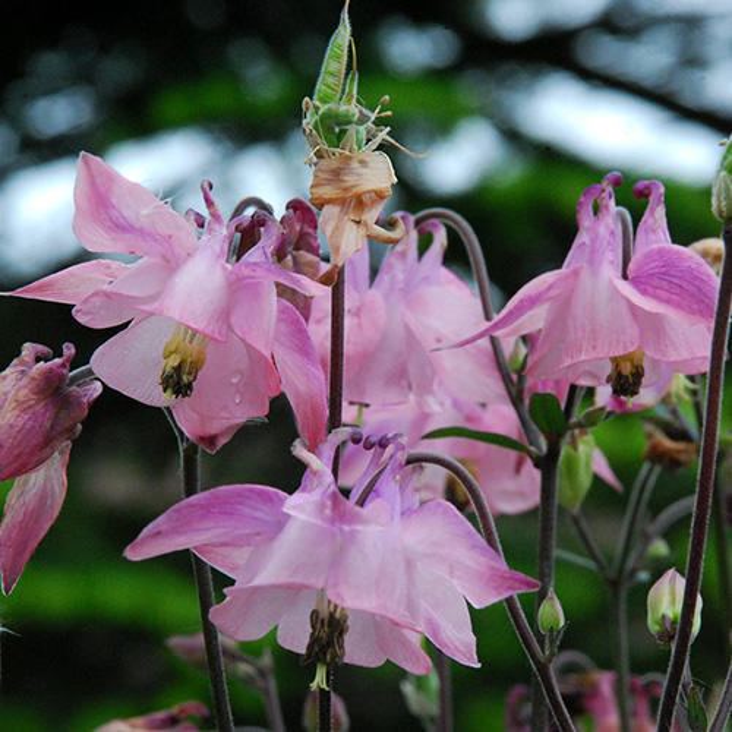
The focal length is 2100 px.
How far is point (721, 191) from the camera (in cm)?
25.7
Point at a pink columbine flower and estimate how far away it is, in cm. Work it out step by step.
Position in the image: (343, 561)
Edges: (150, 526), (533, 587)
Size in pixels = sqrt((533 - 150)^2 + (587 - 526)^2) = 388 px
Actual size ≈ 4.7 cm
Depth = focal length * actual size / size in pixels = 2100 * 4.7 / 388 = 25.4 cm
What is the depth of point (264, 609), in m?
0.270
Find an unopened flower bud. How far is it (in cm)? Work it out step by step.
Position in the image: (576, 472)
Edges: (568, 510), (584, 434)
Size in pixels = sqrt((584 - 568)^2 + (510 - 434)^2) = 78 px
Actual size ≈ 1.2 cm
Depth = focal length * actual size / size in pixels = 2100 * 1.2 / 78 = 32.3 cm
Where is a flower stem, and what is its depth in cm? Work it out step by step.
Position in the image: (488, 308)
Edges: (447, 208), (538, 448)
Size in pixels = sqrt((538 - 447)^2 + (448 - 208)^2) = 257 px
Actual size ≈ 3.8 cm
Depth = focal length * actual size / size in pixels = 2100 * 3.8 / 257 = 31.1 cm
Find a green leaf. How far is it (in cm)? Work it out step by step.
Position in the image: (480, 438)
Edges: (423, 435), (532, 450)
Size in pixels = sqrt((532 - 423)^2 + (450 - 435)^2) = 110 px
Actual size ≈ 1.6 cm
Depth = focal length * actual size / size in pixels = 2100 * 1.6 / 110 = 30.5 cm
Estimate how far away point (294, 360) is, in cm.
26.3
